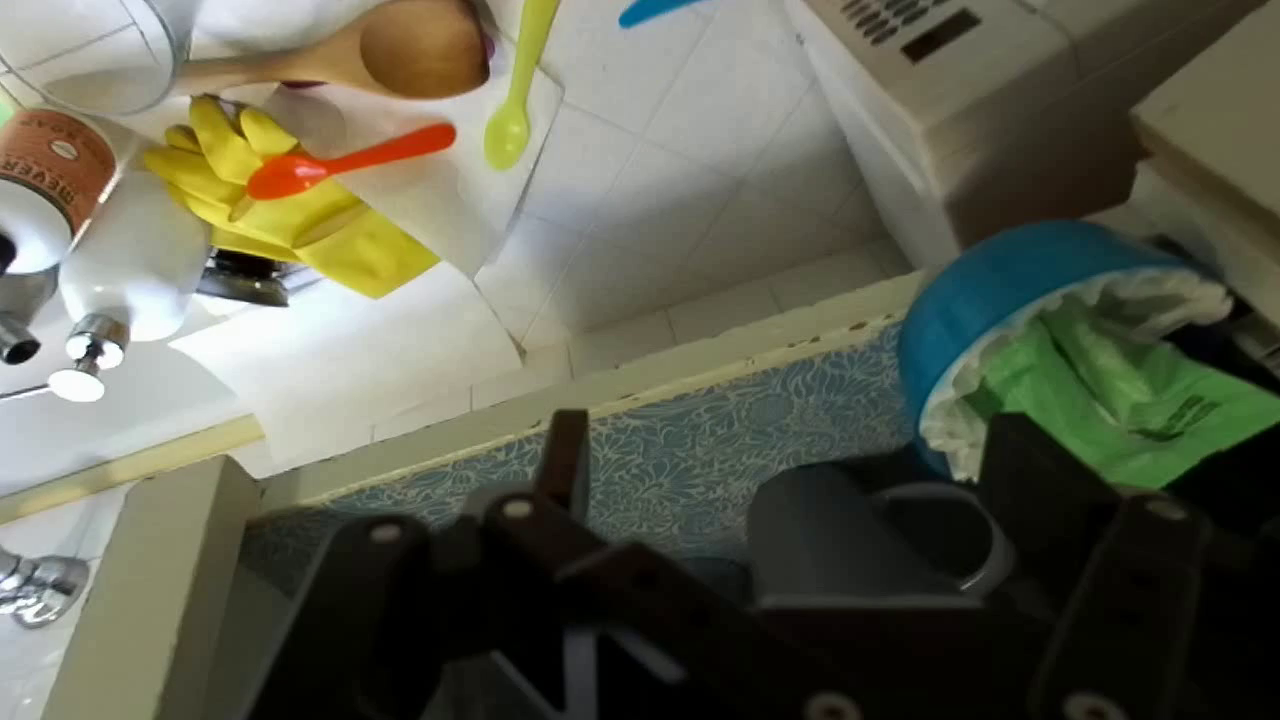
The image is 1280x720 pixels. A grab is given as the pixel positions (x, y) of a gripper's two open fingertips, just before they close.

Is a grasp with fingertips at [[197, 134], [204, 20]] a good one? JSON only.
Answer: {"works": false, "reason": "slips"}

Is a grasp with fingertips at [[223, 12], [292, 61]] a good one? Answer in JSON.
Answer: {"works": false, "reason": "misses"}

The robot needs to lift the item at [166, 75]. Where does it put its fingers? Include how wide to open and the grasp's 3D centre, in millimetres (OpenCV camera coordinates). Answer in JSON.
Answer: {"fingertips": [[138, 51], [198, 89]], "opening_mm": 32, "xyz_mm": [-273, -168, 420]}

